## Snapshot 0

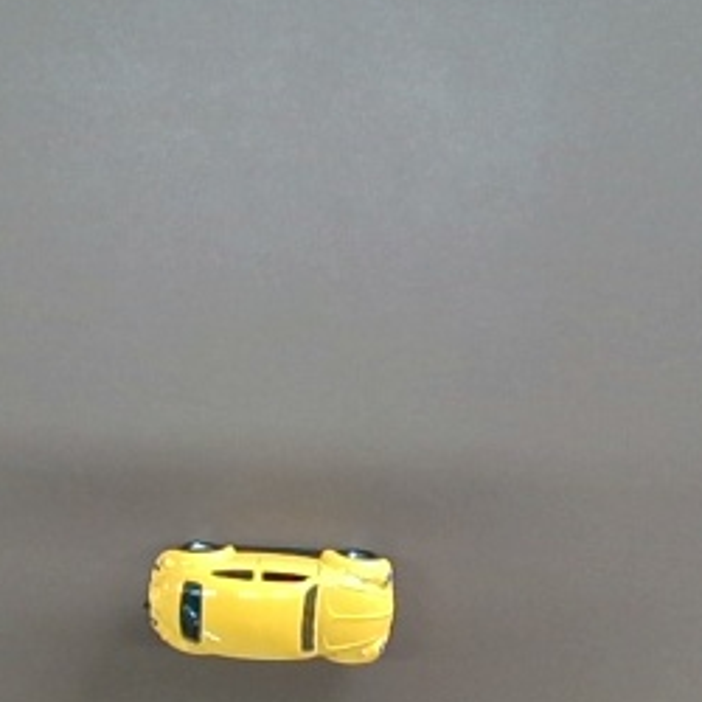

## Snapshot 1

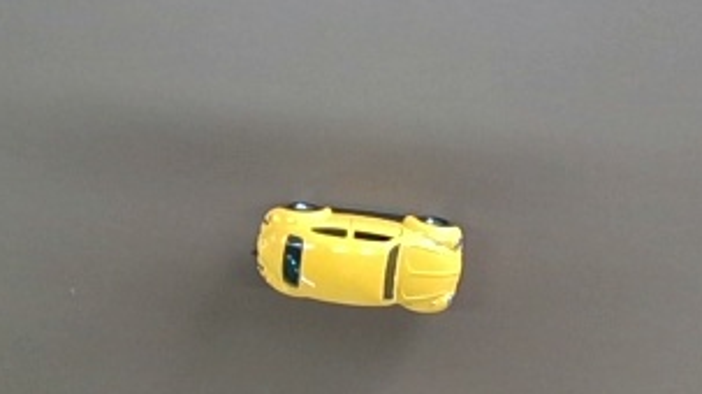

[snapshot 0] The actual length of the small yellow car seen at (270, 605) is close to 0.105m.
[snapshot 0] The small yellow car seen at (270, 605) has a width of 0.047m.
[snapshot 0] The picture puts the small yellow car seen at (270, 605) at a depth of 0.447m.
